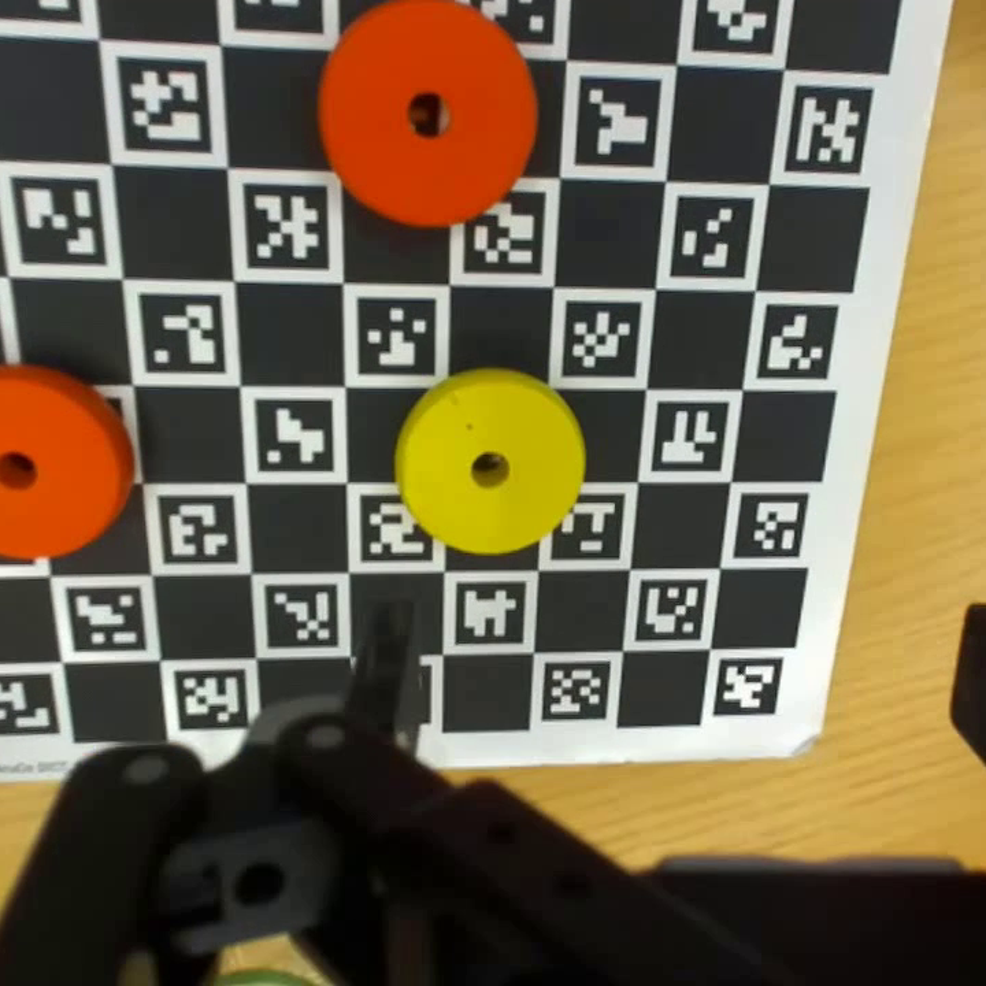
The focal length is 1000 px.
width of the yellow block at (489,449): 4 cm.
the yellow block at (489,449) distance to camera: 19 cm.
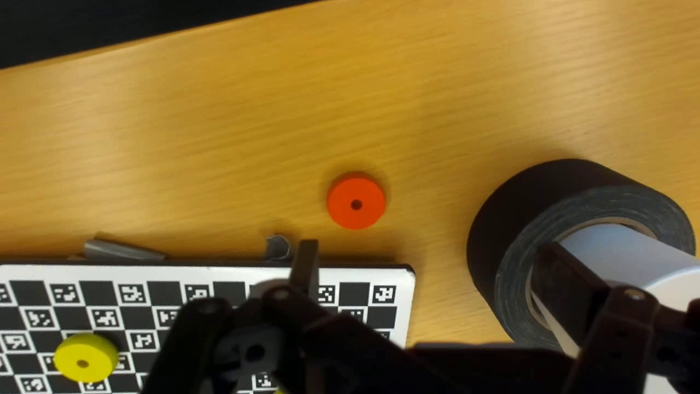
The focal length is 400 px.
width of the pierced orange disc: 4 cm.
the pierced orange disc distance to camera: 25 cm.
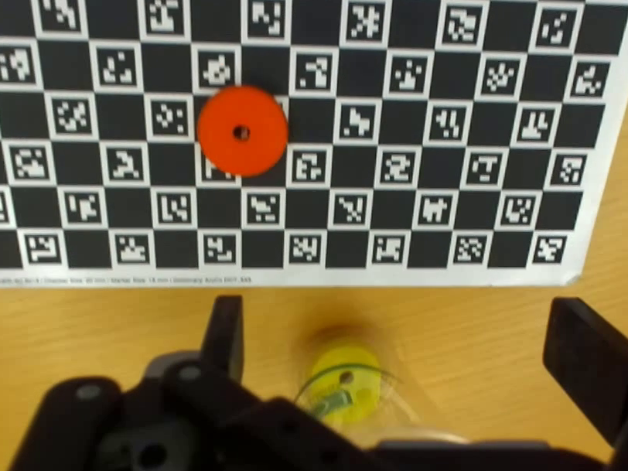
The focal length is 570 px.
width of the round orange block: 4 cm.
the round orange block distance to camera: 23 cm.
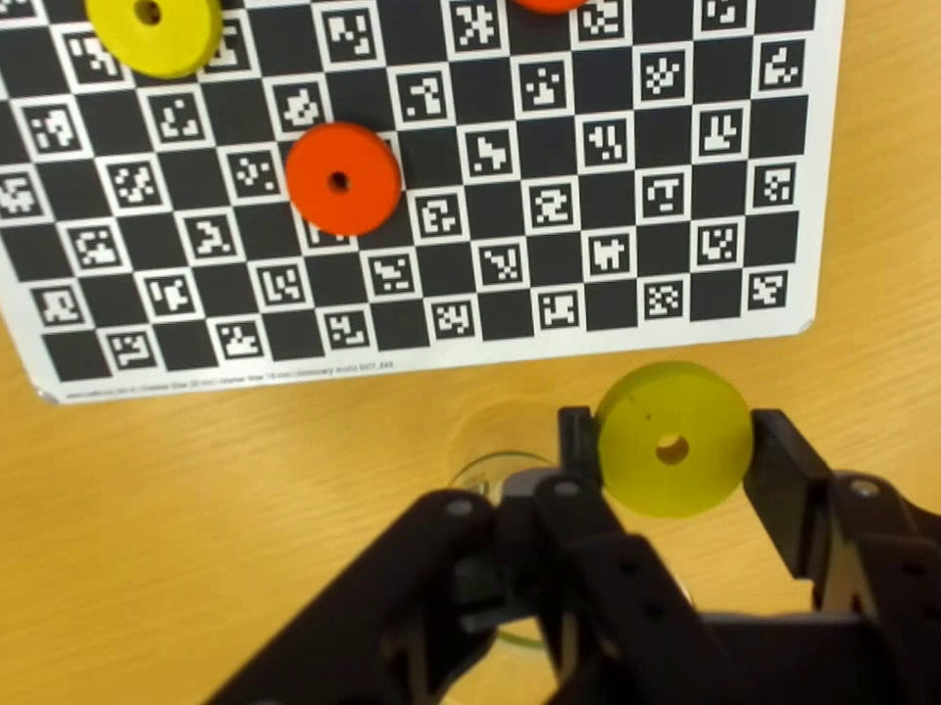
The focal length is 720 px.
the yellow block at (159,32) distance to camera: 21 cm.
